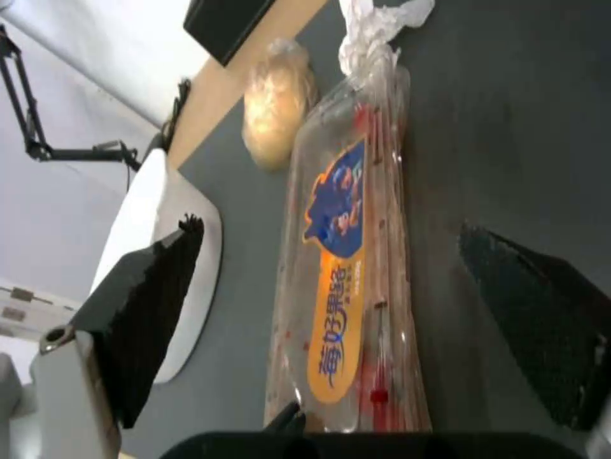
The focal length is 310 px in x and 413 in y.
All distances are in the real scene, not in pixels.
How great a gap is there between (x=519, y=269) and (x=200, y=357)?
33.4 centimetres

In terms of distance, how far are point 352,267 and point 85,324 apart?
13.1 centimetres

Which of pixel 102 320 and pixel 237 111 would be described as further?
pixel 237 111

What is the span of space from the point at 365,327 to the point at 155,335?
10.3 centimetres

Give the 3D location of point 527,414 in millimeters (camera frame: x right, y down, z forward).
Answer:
(97, 60, 135)

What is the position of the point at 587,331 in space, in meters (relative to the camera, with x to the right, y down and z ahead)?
(0.064, 0.017, 0.070)

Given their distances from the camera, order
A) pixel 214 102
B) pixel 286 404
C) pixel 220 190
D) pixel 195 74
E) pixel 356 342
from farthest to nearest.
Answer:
1. pixel 195 74
2. pixel 214 102
3. pixel 220 190
4. pixel 286 404
5. pixel 356 342

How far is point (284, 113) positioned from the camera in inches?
11.95

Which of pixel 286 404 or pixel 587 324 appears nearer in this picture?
pixel 587 324

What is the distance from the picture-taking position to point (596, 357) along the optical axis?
0.068m

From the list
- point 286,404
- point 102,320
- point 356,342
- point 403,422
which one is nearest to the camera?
point 102,320

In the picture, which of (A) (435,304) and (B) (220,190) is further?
(B) (220,190)

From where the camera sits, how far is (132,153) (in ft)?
2.717

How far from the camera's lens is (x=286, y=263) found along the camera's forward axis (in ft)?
0.758

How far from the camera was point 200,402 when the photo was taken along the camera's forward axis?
1.074 ft

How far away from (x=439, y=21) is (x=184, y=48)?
0.725 metres

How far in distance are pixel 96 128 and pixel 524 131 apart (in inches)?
42.83

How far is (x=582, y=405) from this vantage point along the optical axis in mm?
73

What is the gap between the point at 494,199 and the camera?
0.170 m

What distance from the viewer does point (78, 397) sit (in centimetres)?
5.9

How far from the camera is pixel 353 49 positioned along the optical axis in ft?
0.837

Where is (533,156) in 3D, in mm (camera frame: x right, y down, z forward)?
(120, -29, 162)

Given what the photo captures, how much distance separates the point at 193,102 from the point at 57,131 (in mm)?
456
